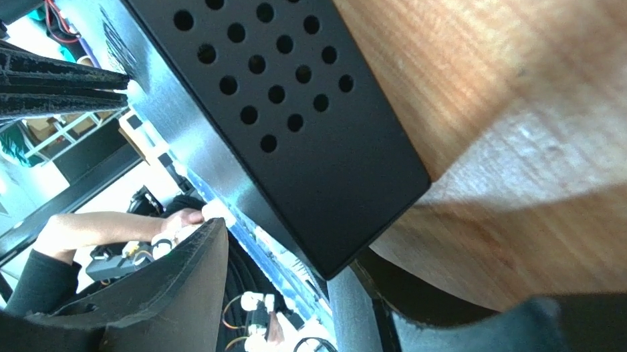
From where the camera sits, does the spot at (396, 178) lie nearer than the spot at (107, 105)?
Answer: Yes
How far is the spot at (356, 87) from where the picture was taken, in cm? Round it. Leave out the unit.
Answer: 7
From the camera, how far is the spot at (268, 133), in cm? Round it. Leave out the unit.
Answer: 7
